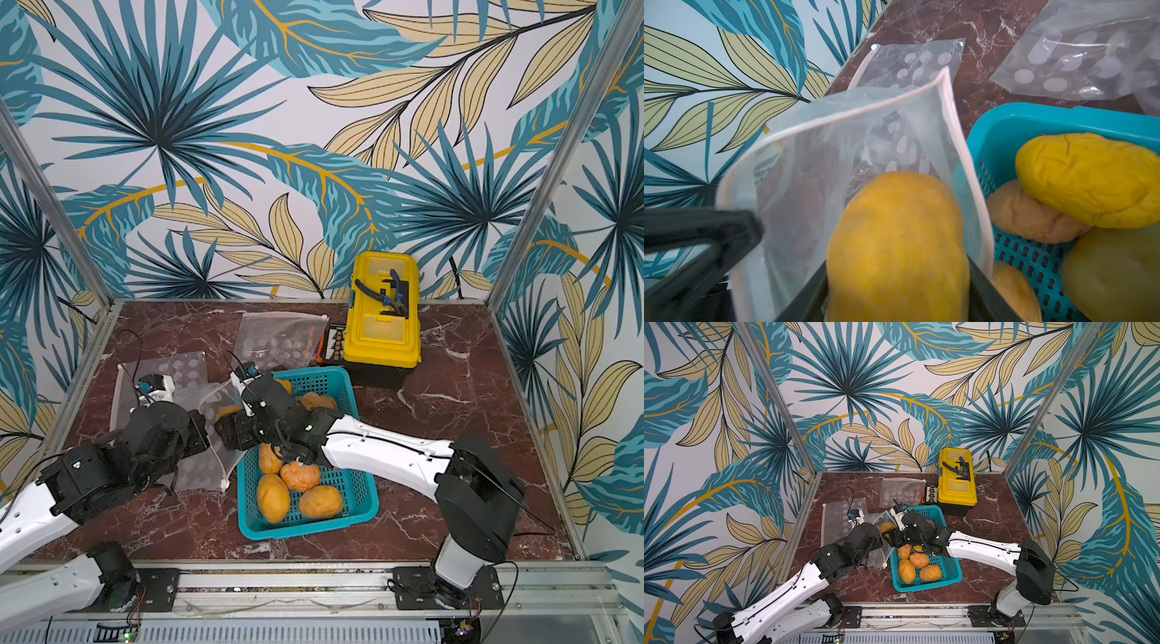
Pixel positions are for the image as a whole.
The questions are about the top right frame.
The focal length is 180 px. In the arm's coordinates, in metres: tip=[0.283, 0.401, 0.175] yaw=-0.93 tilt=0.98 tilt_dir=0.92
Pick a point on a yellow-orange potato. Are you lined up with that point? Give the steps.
Yellow-orange potato: pixel (895, 237)
Going straight down, the gripper lands at: (898, 261)
Offset right in the picture ≈ 0.012 m
Offset up in the picture ≈ 0.009 m
Picture right, in the arm's axes = (cos(yaw), sin(yaw)) = (cos(-0.93), sin(-0.93)) = (0.598, -0.802)
Picture up, in the arm's axes = (-sin(yaw), cos(yaw)) = (0.802, 0.598)
Move = offset right × picture right + offset up × picture up = 0.012 × (0.598, -0.802) + 0.009 × (0.802, 0.598) = (0.014, -0.004) m
New position = tip + move = (0.283, 0.401) + (0.014, -0.004) = (0.297, 0.397) m
Distance to move = √(0.014² + (-0.004)²) = 0.015 m
Lined up (within 0.02 m)? 0.015 < 0.02, so yes
